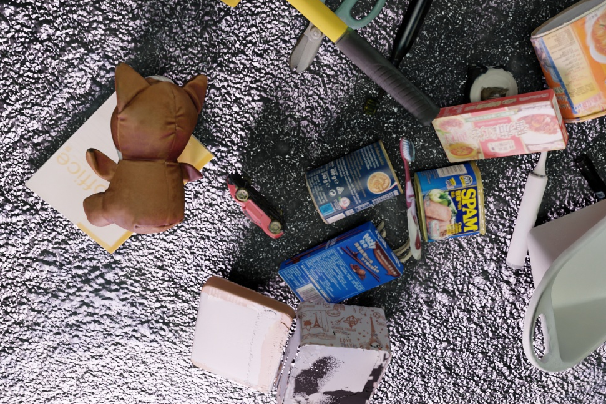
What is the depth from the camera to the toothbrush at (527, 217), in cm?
79.9
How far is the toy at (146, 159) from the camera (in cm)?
69.1
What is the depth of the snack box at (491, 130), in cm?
71.5
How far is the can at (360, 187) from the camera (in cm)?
74.8
